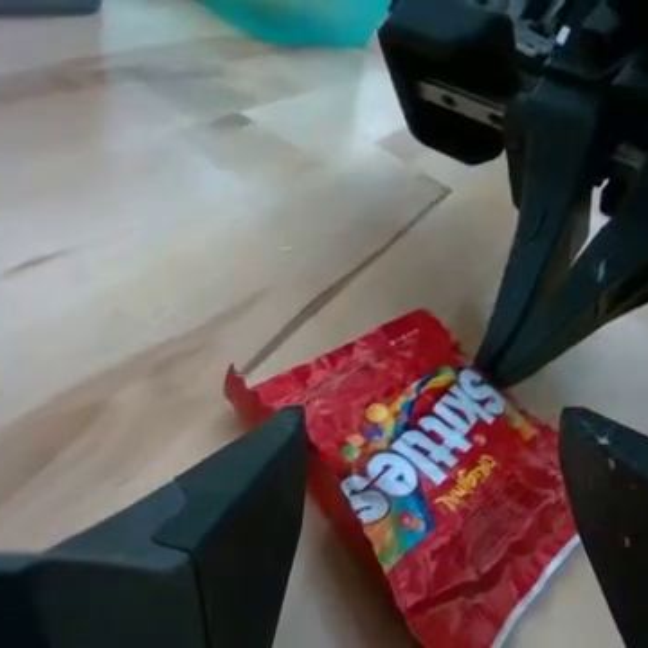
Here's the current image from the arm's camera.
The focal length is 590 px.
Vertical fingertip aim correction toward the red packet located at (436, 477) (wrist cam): down
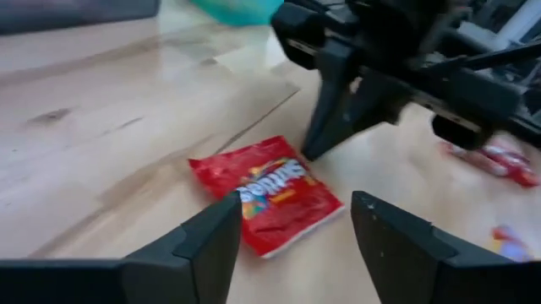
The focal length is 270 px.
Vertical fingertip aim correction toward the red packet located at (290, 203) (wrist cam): down
